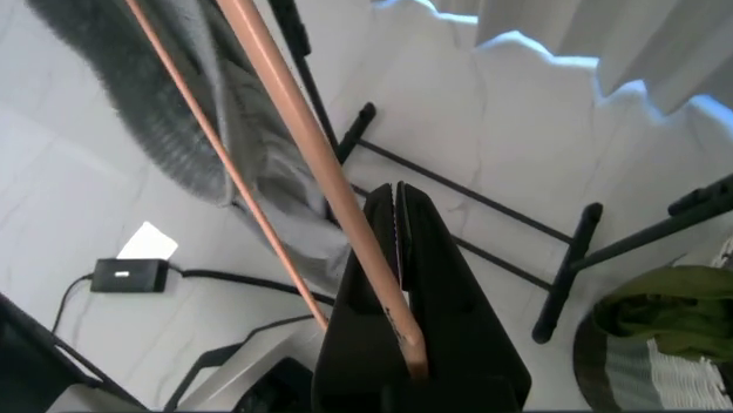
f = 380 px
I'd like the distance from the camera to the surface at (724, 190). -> That's 49.4 centimetres.
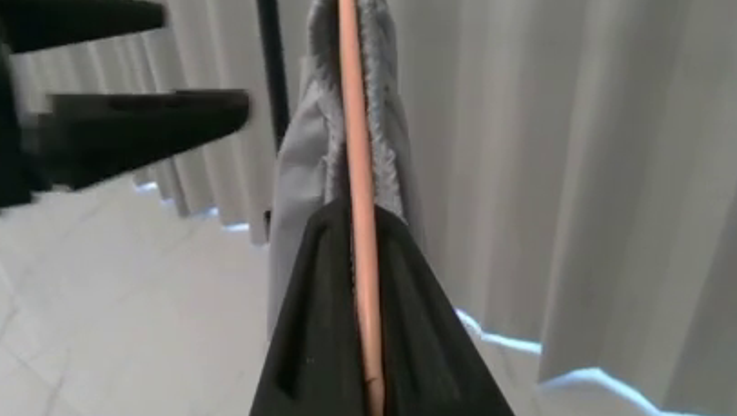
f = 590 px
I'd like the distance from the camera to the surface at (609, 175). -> That's 116.2 centimetres.
